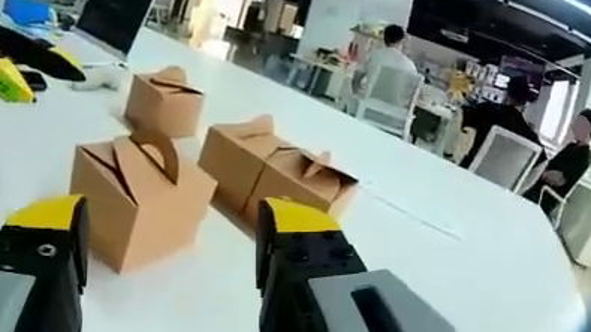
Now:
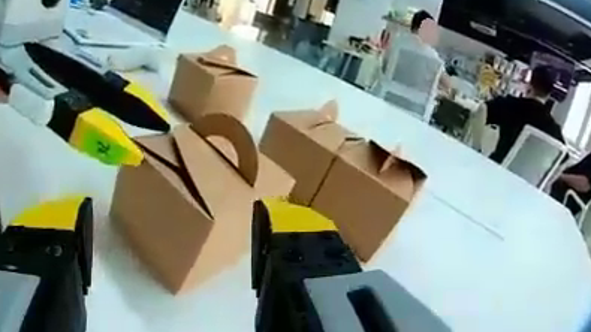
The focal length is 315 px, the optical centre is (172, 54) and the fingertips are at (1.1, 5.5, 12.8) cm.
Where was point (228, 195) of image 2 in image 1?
[154, 191]
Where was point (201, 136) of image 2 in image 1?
[137, 144]
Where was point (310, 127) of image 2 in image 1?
[244, 138]
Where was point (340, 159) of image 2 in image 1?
[268, 166]
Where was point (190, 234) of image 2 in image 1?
[125, 222]
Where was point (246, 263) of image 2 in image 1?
[185, 255]
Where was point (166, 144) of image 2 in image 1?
[107, 150]
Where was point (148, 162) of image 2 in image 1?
[93, 164]
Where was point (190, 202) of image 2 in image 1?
[122, 195]
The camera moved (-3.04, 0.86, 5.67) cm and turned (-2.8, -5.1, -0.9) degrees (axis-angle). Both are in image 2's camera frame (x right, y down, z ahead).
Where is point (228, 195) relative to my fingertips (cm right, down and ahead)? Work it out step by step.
In image 1: (154, 191)
Lens distortion: too large to triangulate
Depth ≈ 17.7 cm
Right of the camera ≈ 3.4 cm
Down from the camera ≈ 8.6 cm
From the fingertips = (right, down, depth) − fingertips = (3.4, 8.6, 17.7) − (1.1, 5.5, 12.8) = (2.3, 3.1, 4.9) cm
Between the fingers? no
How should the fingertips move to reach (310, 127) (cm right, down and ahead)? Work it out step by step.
In image 1: (244, 138)
Lens distortion: too large to triangulate
Depth ≈ 32.1 cm
Right of the camera ≈ 15.3 cm
Down from the camera ≈ 8.2 cm
From the fingertips = (right, down, depth) − fingertips = (15.3, 8.2, 32.1) − (1.1, 5.5, 12.8) = (14.2, 2.7, 19.3) cm
Between the fingers? no
